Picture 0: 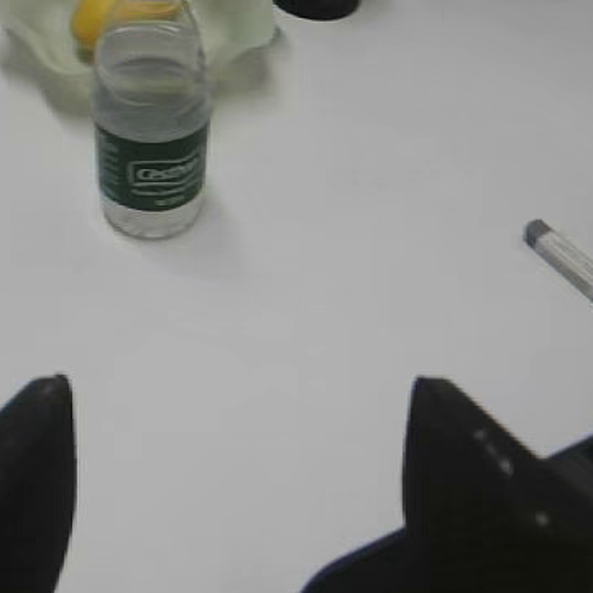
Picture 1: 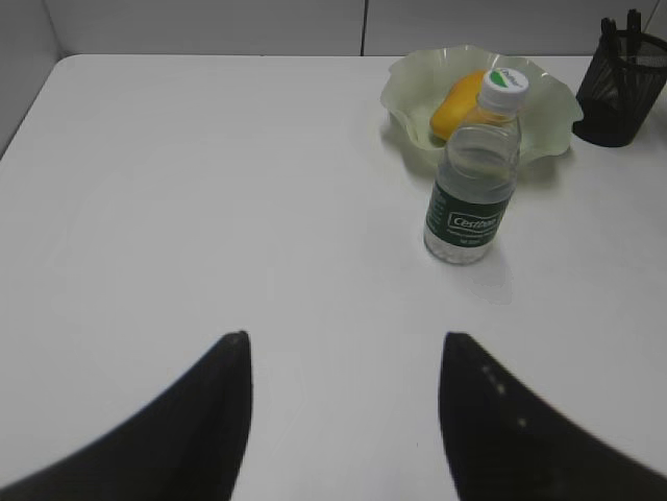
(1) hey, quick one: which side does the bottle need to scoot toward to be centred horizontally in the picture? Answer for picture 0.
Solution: right
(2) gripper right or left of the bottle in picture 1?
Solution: left
